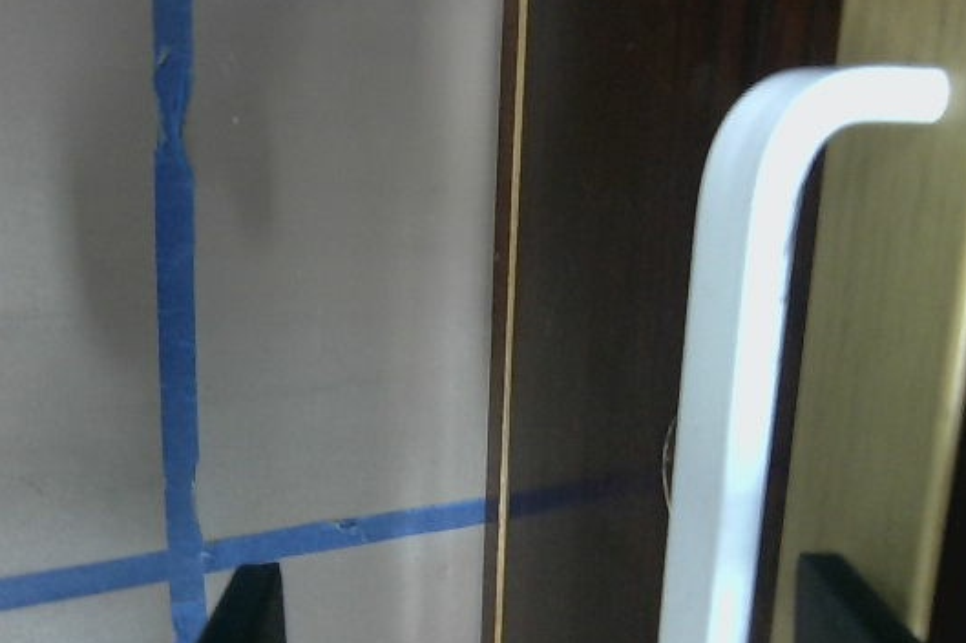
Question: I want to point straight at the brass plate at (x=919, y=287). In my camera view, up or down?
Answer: Up

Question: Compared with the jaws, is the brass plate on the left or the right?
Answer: Right

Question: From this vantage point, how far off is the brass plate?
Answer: 5 inches

